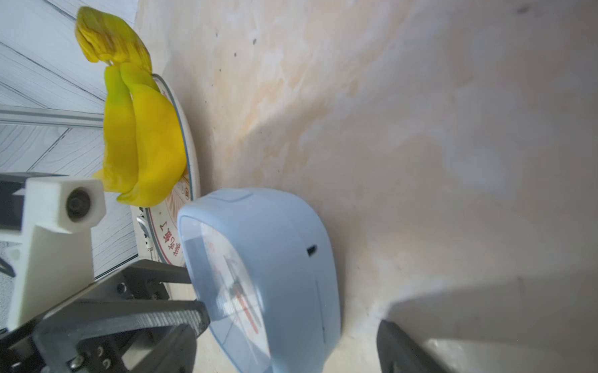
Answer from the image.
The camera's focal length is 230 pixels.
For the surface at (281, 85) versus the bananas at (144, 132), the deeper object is the bananas at (144, 132).
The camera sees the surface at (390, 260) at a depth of 9 cm.
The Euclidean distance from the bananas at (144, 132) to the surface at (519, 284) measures 23 cm.
